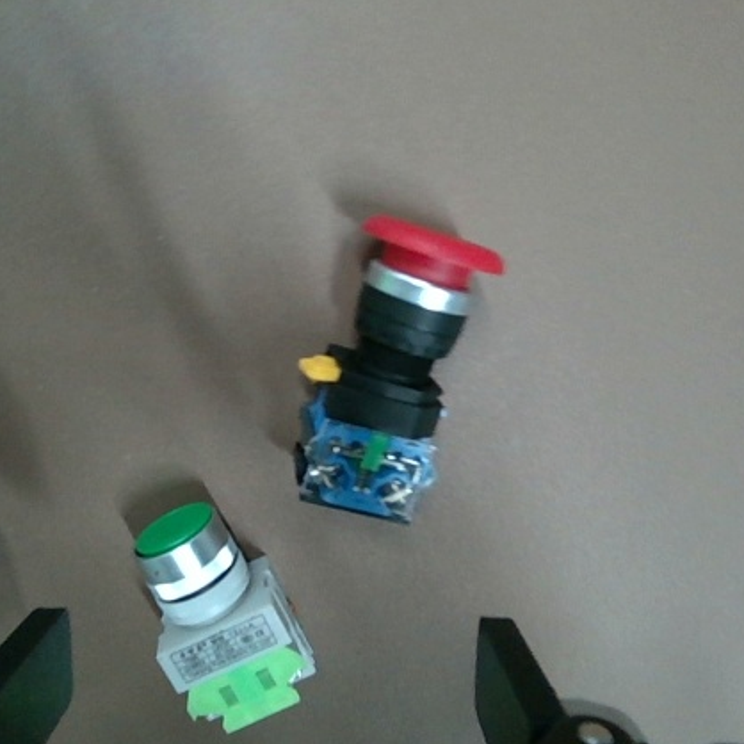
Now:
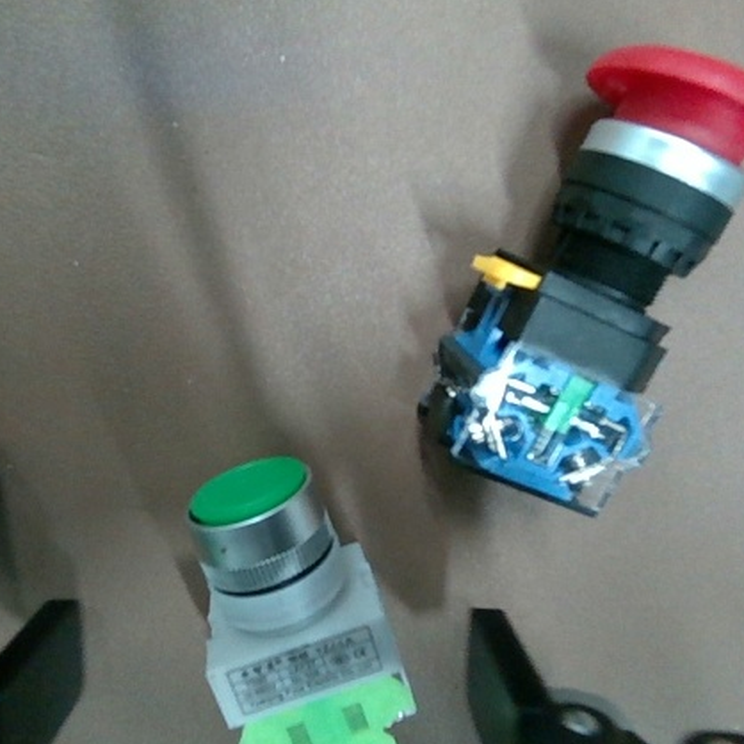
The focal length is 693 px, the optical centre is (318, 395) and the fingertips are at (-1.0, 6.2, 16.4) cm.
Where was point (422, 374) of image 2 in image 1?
[293, 432]
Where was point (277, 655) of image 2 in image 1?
[203, 640]
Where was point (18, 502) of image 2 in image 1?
[19, 553]
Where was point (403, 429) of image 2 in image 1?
[283, 474]
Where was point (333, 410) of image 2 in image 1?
[231, 466]
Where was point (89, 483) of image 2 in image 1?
[67, 535]
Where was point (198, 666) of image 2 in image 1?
[154, 652]
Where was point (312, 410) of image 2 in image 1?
[216, 468]
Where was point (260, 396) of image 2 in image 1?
[177, 463]
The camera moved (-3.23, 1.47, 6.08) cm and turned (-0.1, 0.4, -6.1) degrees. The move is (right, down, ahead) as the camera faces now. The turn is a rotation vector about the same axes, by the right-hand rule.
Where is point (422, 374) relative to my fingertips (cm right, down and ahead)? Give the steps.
Match in image 1: (293, 432)
Lens distortion: small
Without the rotation = (293, 432) rotated by (0.1, -0.4, 6.1) degrees = (284, 428)
Disparity in x = 284 - 422 = -138 px
Pixels from centre = 284 - 318 = -34 px
Depth = (focal length × move right - pixels from centre × move ahead) / disparity = (693 × (-3.23) - (-34) × 6.08) / (-138) = (-2238.39 - (-206.72)) / (-138) = -2031.67 / (-138) = 14.7 cm
Right of the camera = (x - centre x) × depth / focal length = (422 - 318) × 14.7 / 693 = 2.2 cm
Down from the camera = (y - centre y) × depth / focal length = (374 - 395) × 14.7 / 693 = -0.4 cm
From the fingertips = (right, down, depth) - fingertips = (2.2, -0.4, 14.7) - (-1.0, 6.2, 16.4) = (3.2, -6.6, -1.7) cm
Between the fingers? no
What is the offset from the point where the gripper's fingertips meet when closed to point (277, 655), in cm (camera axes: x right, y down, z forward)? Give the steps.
Match in image 1: (203, 640)
Lens distortion: small
Without the rotation = (203, 640) rotated by (0.1, -0.4, 6.1) degrees = (173, 625)
Disparity in x = 173 - 277 = -104 px
Pixels from centre = 173 - 318 = -145 px
Depth = (focal length × move right - pixels from centre × move ahead) / disparity = (693 × (-3.23) - (-145) × 6.08) / (-104) = (-2238.39 - (-881.6)) / (-104) = -1356.79 / (-104) = 13.0 cm
Right of the camera = (x - centre x) × depth / focal length = (277 - 318) × 13.0 / 693 = -0.8 cm
Down from the camera = (y - centre y) × depth / focal length = (655 - 395) × 13.0 / 693 = 4.9 cm
From the fingertips = (right, down, depth) - fingertips = (-0.8, 4.9, 13.0) - (-1.0, 6.2, 16.4) = (0.2, -1.3, -3.4) cm
Between the fingers? maybe
